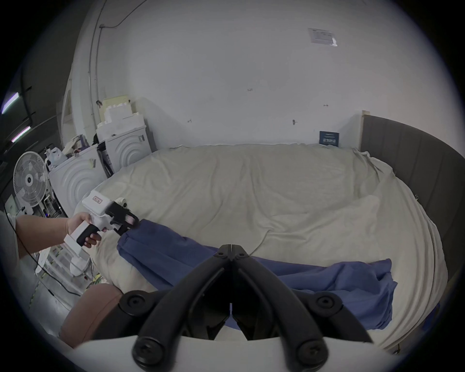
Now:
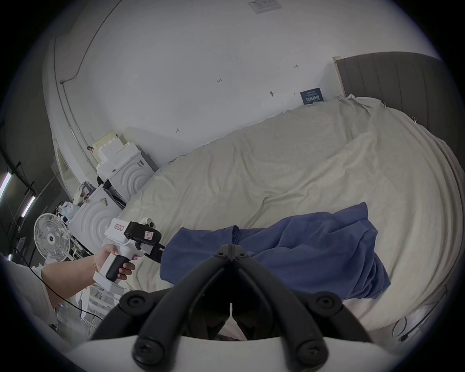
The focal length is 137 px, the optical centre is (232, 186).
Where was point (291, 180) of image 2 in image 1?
[297, 219]
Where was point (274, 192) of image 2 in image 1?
[278, 226]
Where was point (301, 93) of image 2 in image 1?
[321, 132]
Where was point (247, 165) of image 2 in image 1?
[255, 187]
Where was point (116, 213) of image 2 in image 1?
[101, 179]
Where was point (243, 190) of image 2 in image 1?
[247, 213]
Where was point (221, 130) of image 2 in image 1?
[232, 137]
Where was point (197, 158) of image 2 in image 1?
[201, 157]
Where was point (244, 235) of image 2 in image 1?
hidden
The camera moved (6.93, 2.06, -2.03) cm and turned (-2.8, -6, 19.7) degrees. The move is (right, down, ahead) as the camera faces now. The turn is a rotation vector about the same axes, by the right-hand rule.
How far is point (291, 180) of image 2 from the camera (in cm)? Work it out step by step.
Match in image 1: (297, 219)
Lens distortion: too large to triangulate
Depth ≈ 33.3 cm
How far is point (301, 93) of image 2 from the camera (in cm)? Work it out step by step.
Match in image 1: (321, 132)
Lens distortion: too large to triangulate
Depth ≈ 83.1 cm
